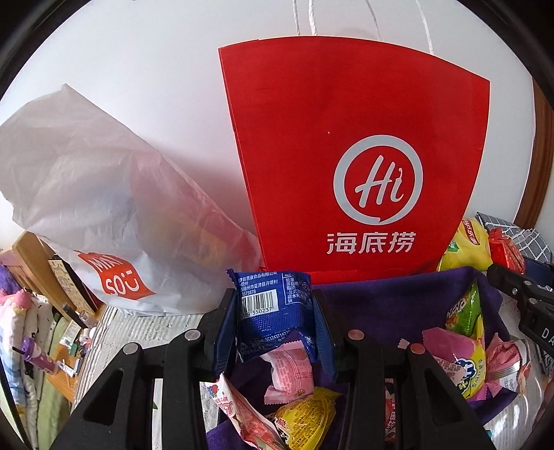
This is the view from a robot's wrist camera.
**Question:** Quick one: depth of pixel (x=241, y=154)?
A. 9.0cm B. 15.1cm
**Answer:** B.

**Question:** Which is at less depth: pixel (x=121, y=279) or pixel (x=345, y=120)?
A. pixel (x=121, y=279) B. pixel (x=345, y=120)
**Answer:** B.

**Question:** How far does pixel (x=295, y=237) lie from the point of view of this shot?
A. 7.3cm B. 20.1cm C. 12.1cm
**Answer:** B.

**Question:** Does pixel (x=245, y=112) sit beyond the 20cm mark from the camera?
A. Yes B. No
**Answer:** B.

**Question:** Tell me the distance from the camera to pixel (x=272, y=103).
A. 26.9cm B. 12.3cm C. 18.2cm
**Answer:** B.

**Question:** Estimate how far pixel (x=241, y=154) lies from pixel (x=295, y=237) in the physical scene.
A. 13.0cm B. 18.4cm C. 6.5cm D. 9.2cm
**Answer:** D.

**Question:** Report the depth value at pixel (x=107, y=242).
A. 20.9cm B. 31.4cm C. 13.9cm D. 9.3cm
**Answer:** C.

